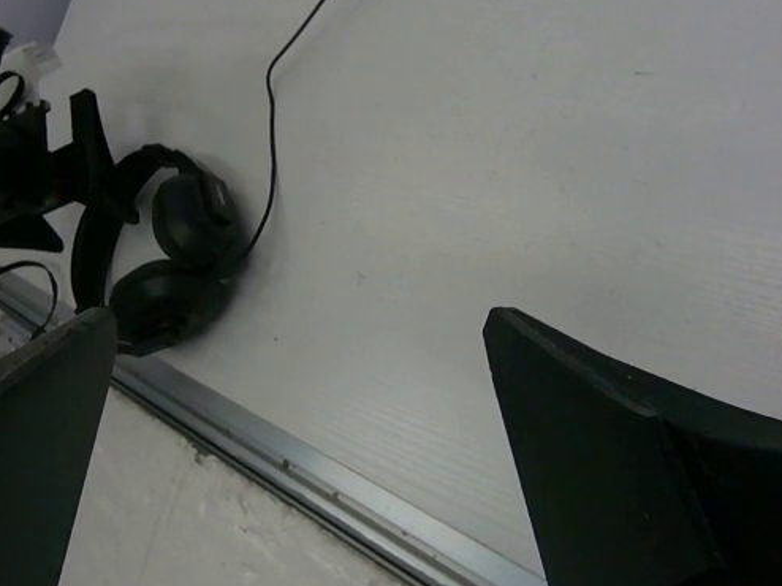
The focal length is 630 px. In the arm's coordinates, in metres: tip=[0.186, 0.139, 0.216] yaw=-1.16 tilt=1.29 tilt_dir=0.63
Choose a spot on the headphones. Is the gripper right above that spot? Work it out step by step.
Headphones: pixel (167, 300)
Spot straight below the gripper: (568, 397)
Error right in the picture ≈ -0.251 m
Error up in the picture ≈ 0.081 m
Picture right, in the arm's axes = (cos(yaw), sin(yaw)) = (cos(-1.16), sin(-1.16)) = (0.399, -0.917)
Picture up, in the arm's axes = (-sin(yaw), cos(yaw)) = (0.917, 0.399)
Move = error right × picture right + error up × picture up = -0.251 × (0.399, -0.917) + 0.081 × (0.917, 0.399) = (-0.026, 0.262) m
Goal = tip + move = (0.186, 0.139) + (-0.026, 0.262) = (0.160, 0.401) m
Length of the move = √((-0.026)² + 0.262²) = 0.263 m
Lined up (within 0.02 m)? 0.263 ≥ 0.02, so no
